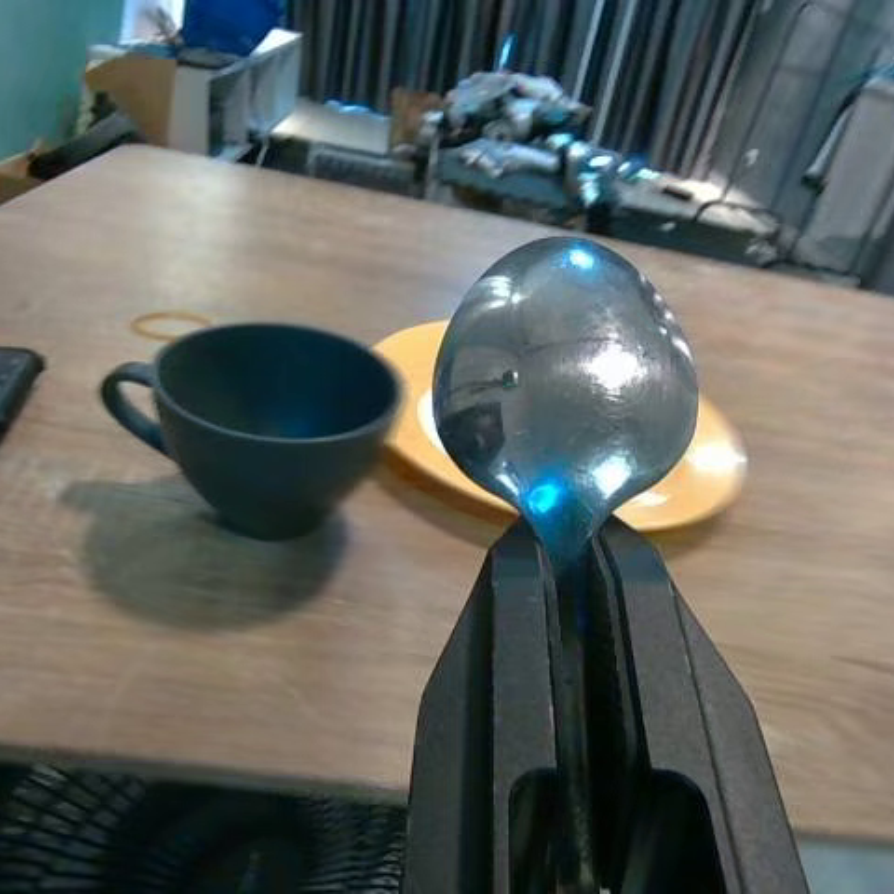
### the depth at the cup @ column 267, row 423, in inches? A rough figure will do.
13

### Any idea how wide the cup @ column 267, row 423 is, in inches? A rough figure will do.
4

